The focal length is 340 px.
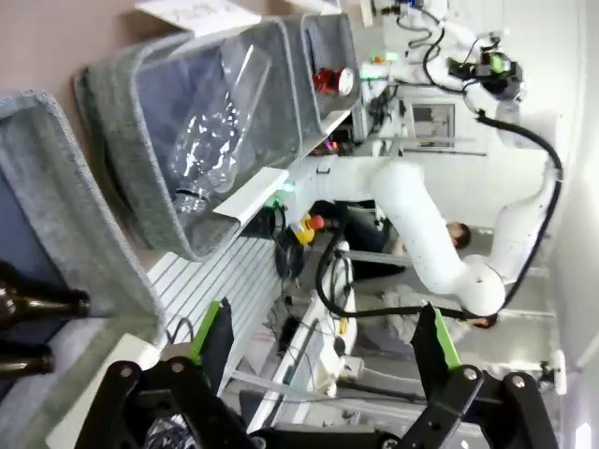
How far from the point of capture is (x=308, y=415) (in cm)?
99.9

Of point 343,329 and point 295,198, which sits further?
point 343,329

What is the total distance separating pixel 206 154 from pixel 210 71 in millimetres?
118

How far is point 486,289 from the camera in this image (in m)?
0.688

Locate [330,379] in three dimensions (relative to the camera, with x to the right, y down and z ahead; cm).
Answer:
(11.6, 55.8, 117.8)

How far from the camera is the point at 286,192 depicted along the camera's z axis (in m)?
0.841

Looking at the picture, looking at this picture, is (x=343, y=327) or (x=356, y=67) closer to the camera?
(x=356, y=67)

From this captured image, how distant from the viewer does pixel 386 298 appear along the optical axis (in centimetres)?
253.9

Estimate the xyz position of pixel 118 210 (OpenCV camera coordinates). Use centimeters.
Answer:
(-19.8, -2.0, 33.5)

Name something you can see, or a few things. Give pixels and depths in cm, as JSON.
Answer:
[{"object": "red can", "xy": [332, 79], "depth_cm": 60.3}]

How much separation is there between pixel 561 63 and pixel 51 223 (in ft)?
11.643

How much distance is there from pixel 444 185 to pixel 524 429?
3.573 metres

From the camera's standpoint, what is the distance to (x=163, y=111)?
14.14 inches

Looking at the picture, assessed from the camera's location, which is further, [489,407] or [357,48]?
[357,48]

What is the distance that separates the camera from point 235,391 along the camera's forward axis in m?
0.790

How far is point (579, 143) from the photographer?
2.460 metres

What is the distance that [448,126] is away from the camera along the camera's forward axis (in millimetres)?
2392

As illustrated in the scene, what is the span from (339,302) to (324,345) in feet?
0.629
